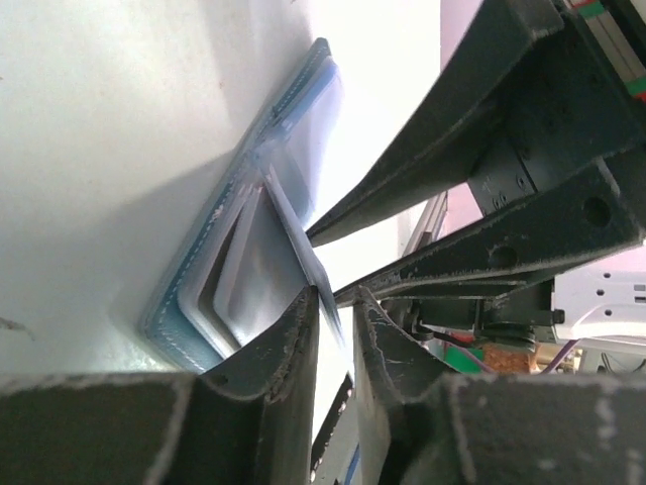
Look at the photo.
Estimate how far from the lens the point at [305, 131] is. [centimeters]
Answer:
About 19.8cm.
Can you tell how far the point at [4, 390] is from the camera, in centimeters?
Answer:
About 3.4cm.
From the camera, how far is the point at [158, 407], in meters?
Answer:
About 0.032m.
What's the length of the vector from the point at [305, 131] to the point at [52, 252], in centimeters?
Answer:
About 12.4cm.
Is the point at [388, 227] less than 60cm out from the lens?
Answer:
Yes.
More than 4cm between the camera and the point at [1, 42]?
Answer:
Yes.
